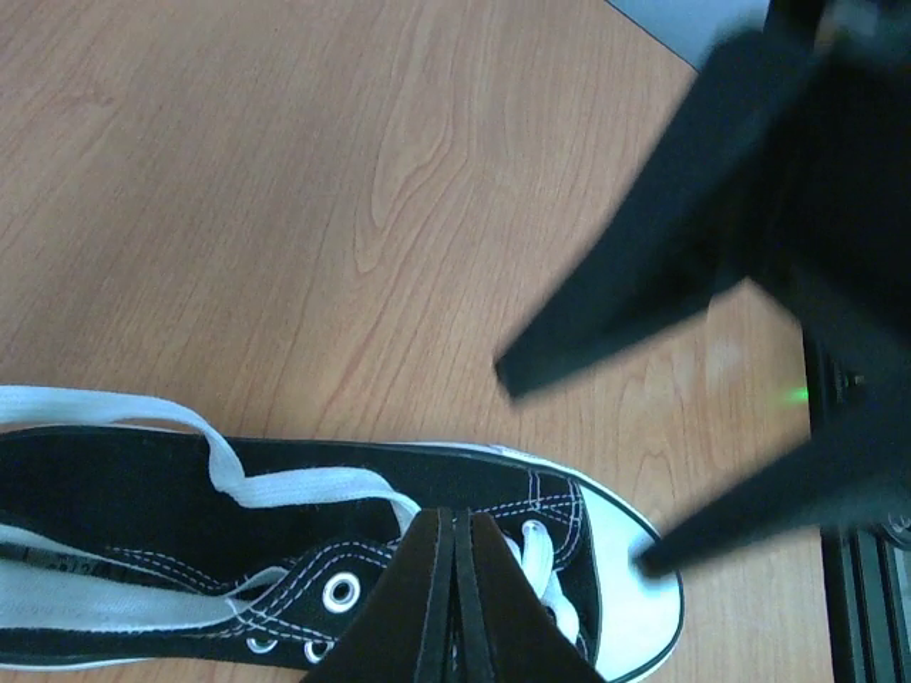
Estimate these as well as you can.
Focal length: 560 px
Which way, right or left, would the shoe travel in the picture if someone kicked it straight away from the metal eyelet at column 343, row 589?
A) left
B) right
A
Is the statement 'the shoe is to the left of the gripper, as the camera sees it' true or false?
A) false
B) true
B
